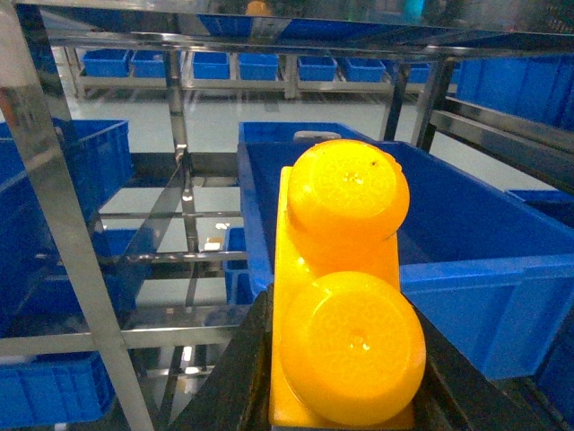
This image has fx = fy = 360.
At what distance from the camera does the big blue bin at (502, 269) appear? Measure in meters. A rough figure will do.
0.31
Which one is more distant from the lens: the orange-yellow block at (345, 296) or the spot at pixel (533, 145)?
spot at pixel (533, 145)
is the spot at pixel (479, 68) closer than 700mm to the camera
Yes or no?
No
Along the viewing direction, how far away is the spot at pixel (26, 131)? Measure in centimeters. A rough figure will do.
30
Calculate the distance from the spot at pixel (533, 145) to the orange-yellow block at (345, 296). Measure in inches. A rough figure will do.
32
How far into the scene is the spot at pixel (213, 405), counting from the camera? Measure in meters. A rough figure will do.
0.06
